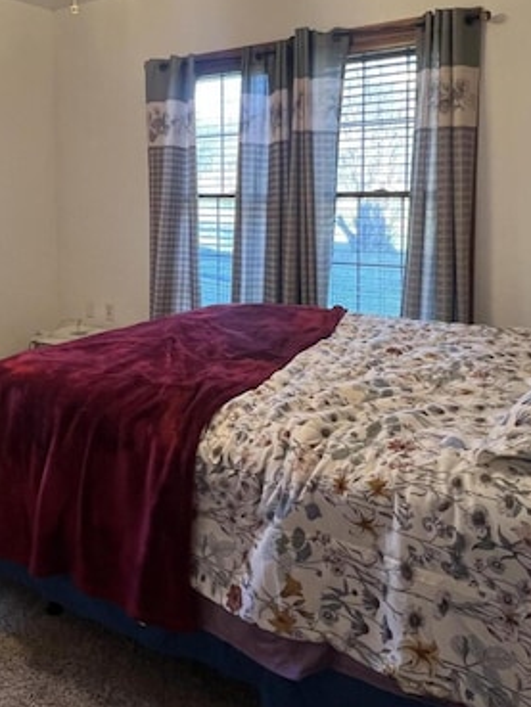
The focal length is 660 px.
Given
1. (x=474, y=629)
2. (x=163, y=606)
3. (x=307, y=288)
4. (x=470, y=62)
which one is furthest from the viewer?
(x=307, y=288)

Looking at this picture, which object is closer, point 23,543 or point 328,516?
point 328,516

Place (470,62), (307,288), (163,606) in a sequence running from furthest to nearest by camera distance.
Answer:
(307,288)
(470,62)
(163,606)

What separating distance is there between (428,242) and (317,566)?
2.01 meters

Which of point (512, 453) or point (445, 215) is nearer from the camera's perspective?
point (512, 453)

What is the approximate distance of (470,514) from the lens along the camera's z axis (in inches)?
53.9

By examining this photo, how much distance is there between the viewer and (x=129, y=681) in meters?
1.89

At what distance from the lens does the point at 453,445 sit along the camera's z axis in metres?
1.55

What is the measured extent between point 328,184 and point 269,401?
1899mm

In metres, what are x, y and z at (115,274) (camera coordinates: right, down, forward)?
(-1.03, -0.56, 4.36)

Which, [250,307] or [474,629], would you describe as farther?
[250,307]

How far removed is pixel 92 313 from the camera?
4.54m

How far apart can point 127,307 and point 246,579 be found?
302 cm

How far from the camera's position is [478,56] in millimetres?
2954

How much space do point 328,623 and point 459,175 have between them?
7.12ft

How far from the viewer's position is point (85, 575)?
1.81m

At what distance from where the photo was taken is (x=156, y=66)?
3693 millimetres

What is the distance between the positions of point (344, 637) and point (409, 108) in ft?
8.22

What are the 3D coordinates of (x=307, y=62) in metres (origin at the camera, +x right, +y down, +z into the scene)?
(0.21, -1.52, 3.25)

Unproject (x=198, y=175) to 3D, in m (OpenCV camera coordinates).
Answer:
(-0.42, -1.10, 3.87)

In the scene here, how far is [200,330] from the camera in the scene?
8.38ft

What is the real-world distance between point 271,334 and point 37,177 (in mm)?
2654

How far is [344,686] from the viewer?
5.22ft
